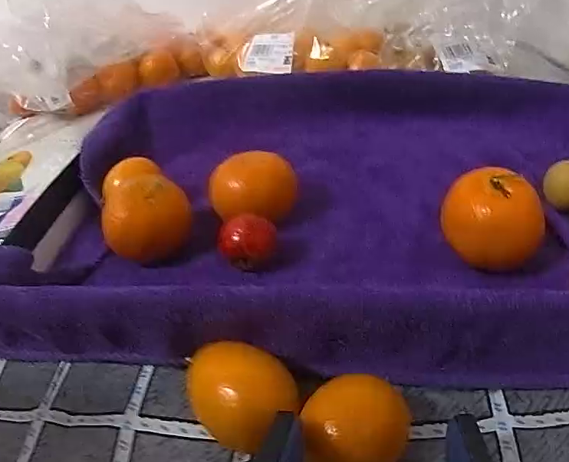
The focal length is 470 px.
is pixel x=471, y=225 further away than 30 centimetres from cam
no
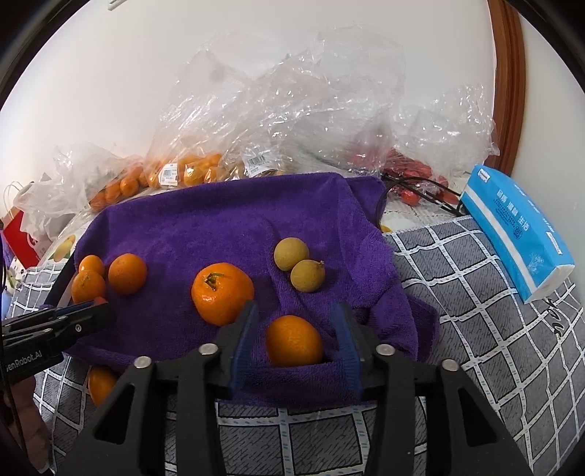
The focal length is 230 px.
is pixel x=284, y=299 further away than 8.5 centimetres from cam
yes
